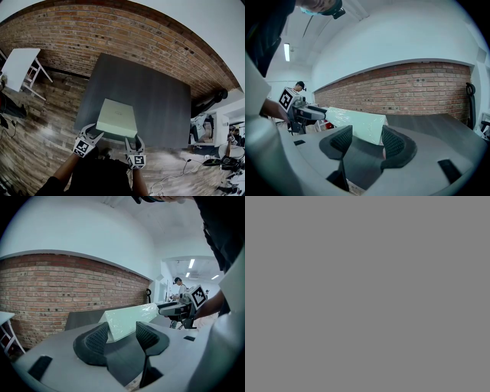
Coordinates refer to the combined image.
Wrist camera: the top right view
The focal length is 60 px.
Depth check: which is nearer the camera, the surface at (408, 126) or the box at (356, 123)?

box at (356, 123)

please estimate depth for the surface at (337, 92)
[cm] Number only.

138.6

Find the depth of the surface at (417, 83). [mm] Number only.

570

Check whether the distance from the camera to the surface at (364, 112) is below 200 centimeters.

yes

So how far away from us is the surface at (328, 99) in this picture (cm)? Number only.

167.7

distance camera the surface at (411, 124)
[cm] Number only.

44.7

